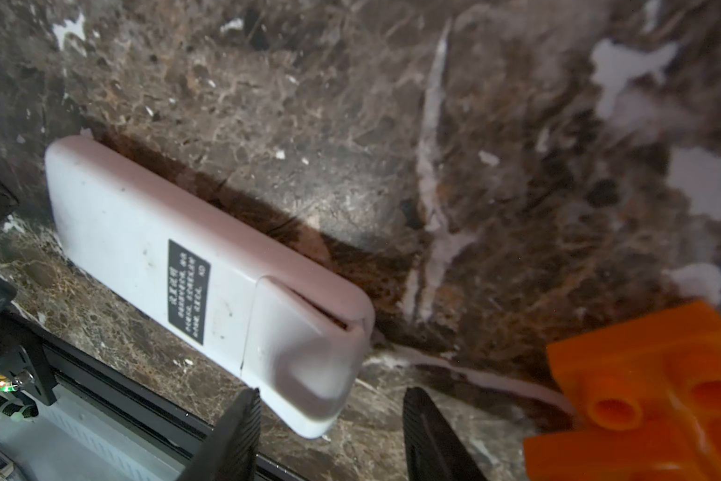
Query: how far from the orange brick at pixel <661, 395> are the gripper tips right now
Measure in millimeters. Digits only.
Result: 78
